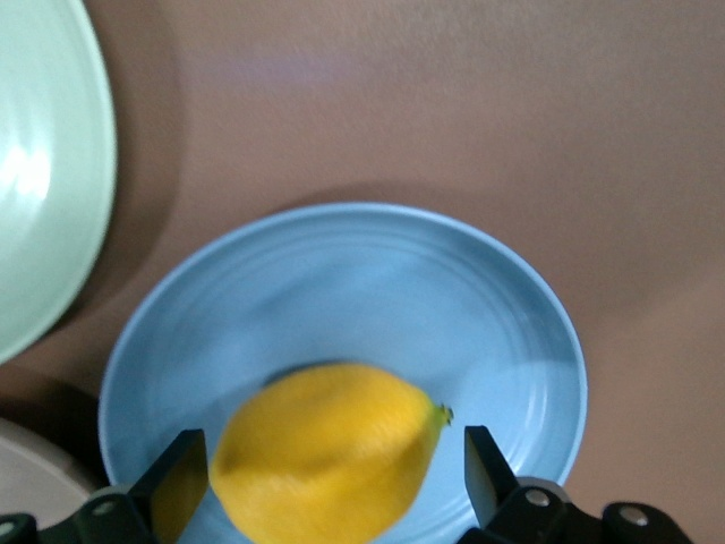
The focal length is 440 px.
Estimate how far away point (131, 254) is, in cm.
17.6
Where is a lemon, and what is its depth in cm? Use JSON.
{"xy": [330, 445], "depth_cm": 15.7}
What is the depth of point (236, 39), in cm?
15.4
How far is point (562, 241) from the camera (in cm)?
19.0
